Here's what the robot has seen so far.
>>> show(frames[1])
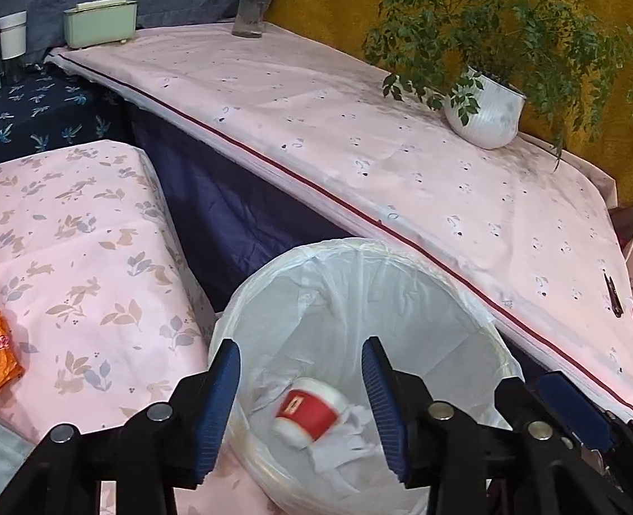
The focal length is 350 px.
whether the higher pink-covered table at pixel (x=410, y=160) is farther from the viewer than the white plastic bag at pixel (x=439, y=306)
Yes.
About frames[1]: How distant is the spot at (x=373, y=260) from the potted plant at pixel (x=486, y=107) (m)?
Measured point to point, the potted plant at pixel (x=486, y=107) and the spot at (x=373, y=260) are 0.431 m apart.
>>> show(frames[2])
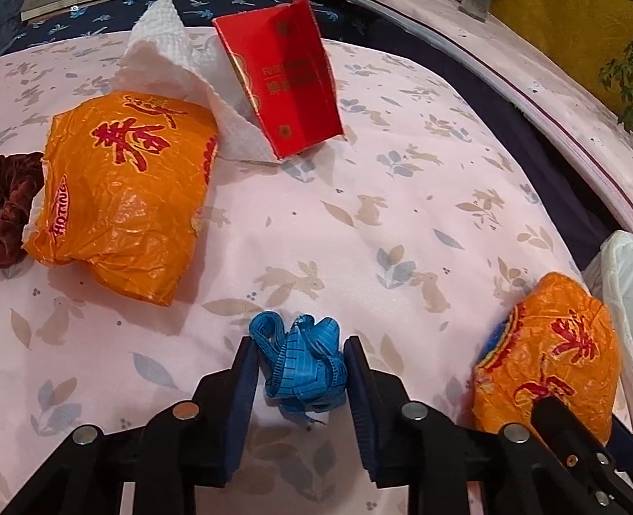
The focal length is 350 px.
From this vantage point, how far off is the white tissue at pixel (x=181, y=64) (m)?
The camera depth at the white tissue at pixel (x=181, y=64) is 0.117 m.
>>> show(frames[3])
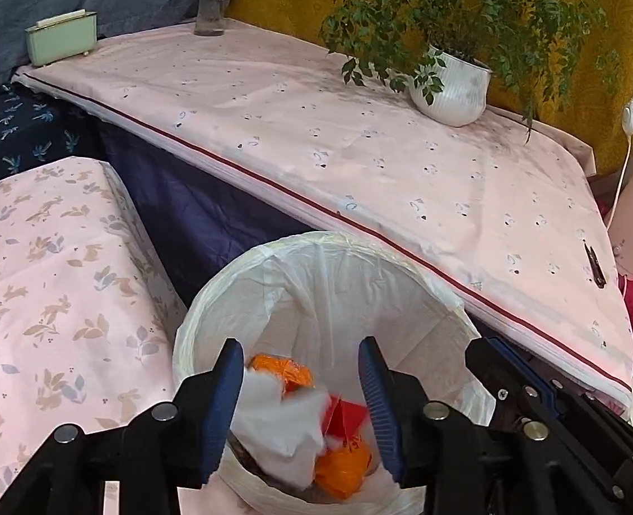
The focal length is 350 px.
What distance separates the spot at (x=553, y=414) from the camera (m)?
Seen from the camera, the spot at (x=553, y=414) lies at a depth of 0.113 m.
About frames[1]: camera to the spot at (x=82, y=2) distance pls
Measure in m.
The spot at (x=82, y=2) has a depth from the camera of 0.586 m.
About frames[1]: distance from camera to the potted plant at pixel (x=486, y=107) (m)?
The range from the camera to the potted plant at pixel (x=486, y=107) is 0.541 m.
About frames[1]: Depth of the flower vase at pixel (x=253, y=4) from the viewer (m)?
The flower vase at pixel (x=253, y=4) lies at roughly 0.839 m from the camera.
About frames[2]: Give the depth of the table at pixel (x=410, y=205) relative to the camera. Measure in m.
The estimated depth of the table at pixel (x=410, y=205) from the camera is 0.199 m.
